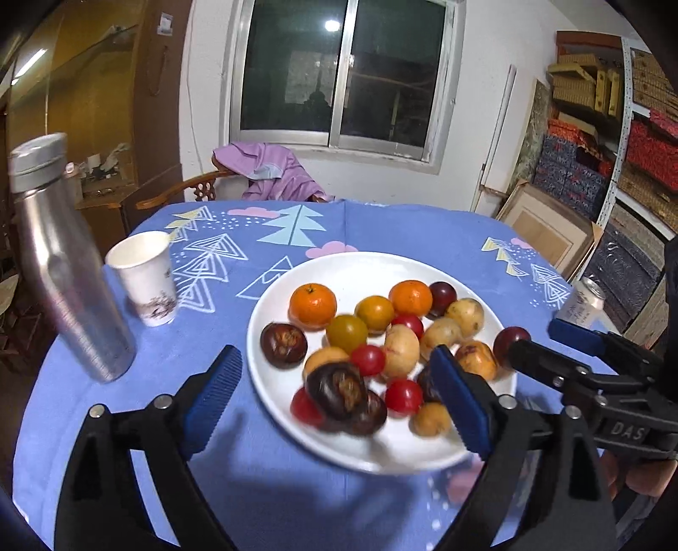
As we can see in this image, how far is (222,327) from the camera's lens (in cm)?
24.9

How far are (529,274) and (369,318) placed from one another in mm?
391

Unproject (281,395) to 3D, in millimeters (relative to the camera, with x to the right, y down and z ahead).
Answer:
(-41, 87, 179)

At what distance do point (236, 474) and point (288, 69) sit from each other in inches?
60.08

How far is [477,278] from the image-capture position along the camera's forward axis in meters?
0.378

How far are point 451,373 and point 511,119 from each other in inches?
64.60

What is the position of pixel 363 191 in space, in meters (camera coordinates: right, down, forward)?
(0.151, -0.471, 1.337)

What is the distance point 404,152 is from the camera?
1.321m

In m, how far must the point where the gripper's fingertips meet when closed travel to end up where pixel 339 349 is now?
0.078

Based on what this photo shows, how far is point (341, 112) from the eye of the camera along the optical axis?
115.7cm

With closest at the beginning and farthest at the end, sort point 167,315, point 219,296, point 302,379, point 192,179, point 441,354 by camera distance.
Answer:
point 441,354, point 302,379, point 167,315, point 219,296, point 192,179

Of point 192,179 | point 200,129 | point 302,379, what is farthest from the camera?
point 200,129

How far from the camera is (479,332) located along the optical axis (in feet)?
0.839

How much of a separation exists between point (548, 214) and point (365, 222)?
1.207 metres

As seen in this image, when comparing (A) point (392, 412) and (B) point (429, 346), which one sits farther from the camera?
(B) point (429, 346)

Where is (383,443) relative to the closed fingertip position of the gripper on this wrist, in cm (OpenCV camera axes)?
(3.7, 8.9, 3.5)

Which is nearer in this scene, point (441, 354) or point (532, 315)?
point (441, 354)

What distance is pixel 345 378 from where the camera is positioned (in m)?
0.154

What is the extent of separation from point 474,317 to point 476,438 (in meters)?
0.197

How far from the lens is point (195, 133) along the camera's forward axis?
1.025 metres

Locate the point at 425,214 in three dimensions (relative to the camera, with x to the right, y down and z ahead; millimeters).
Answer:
(201, -146, 547)

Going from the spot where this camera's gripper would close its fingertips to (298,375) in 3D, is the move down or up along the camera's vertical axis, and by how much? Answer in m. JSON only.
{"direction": "down", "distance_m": 0.047}

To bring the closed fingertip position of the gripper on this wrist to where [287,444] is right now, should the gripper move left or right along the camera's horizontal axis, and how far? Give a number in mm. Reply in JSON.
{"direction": "left", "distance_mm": 36}

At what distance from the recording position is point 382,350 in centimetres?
19.9

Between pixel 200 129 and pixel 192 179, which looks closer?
pixel 192 179

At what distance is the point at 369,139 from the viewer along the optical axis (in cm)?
126.6

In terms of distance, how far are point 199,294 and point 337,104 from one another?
126.6cm
